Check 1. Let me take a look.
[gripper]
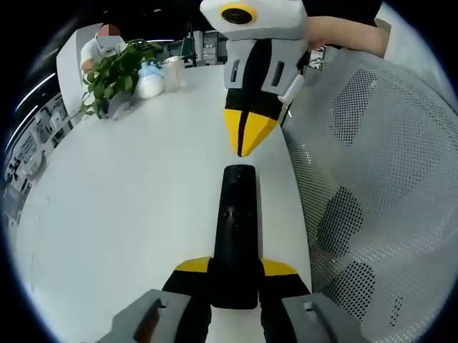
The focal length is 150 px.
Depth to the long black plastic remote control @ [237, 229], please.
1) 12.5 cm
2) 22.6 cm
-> 1
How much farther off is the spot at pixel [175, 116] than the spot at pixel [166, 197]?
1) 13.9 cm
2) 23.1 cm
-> 1
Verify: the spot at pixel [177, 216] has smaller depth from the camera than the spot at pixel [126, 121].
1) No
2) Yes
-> 2
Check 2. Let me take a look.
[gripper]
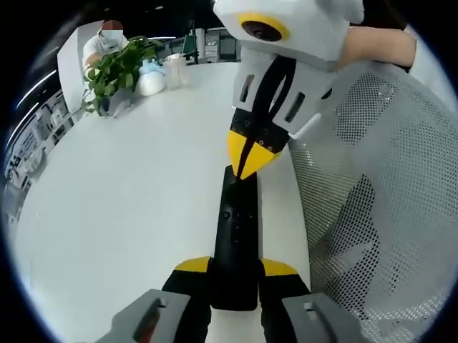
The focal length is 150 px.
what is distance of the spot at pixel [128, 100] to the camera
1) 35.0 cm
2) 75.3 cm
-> 1
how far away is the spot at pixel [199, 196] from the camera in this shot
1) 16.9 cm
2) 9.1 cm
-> 1
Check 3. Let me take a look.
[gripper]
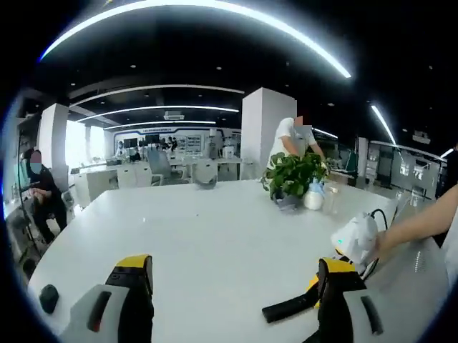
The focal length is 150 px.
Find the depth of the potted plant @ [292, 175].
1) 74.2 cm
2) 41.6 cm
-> 1
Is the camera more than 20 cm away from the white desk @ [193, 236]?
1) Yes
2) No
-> 1
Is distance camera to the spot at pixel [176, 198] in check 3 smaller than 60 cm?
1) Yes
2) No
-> 2
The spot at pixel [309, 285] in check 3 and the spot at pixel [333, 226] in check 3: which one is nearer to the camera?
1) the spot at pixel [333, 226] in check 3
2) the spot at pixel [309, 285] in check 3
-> 2
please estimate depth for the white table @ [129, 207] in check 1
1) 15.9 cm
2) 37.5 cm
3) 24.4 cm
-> 1
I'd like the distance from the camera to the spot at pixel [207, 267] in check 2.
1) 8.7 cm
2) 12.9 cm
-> 1
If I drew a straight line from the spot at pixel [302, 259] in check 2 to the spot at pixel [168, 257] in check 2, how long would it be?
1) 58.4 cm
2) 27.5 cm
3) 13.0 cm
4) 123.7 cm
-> 3
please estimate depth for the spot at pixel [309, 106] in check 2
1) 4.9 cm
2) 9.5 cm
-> 2
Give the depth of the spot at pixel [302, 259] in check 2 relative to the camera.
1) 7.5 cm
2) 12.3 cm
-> 2
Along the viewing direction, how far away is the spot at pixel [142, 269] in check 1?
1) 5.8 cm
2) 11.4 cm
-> 2
